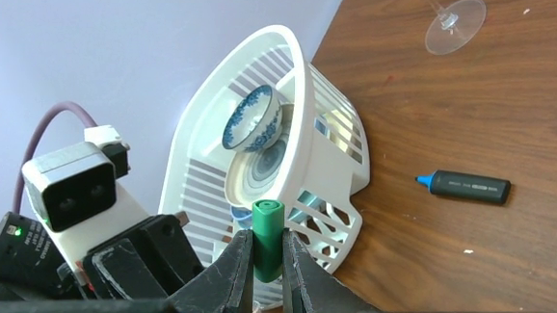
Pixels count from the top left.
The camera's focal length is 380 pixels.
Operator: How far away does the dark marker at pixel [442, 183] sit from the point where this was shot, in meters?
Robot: approx. 0.39 meters
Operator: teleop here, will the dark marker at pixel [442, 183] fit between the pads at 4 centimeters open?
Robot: yes
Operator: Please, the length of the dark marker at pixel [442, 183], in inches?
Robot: approx. 4 inches
